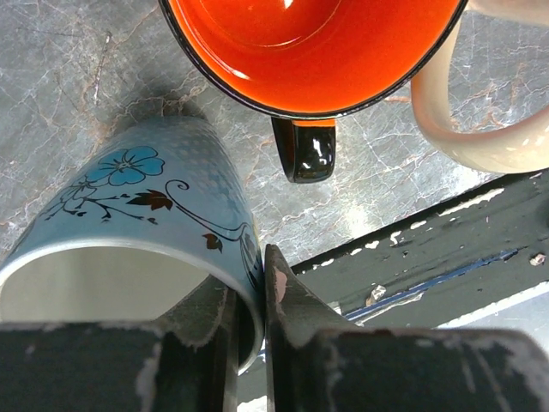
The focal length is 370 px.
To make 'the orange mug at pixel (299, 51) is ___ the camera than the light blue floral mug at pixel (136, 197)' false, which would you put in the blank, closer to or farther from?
closer to
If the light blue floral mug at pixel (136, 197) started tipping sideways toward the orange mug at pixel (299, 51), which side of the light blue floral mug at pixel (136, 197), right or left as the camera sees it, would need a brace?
right
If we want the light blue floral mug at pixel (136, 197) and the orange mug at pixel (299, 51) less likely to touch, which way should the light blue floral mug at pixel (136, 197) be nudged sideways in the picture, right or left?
left
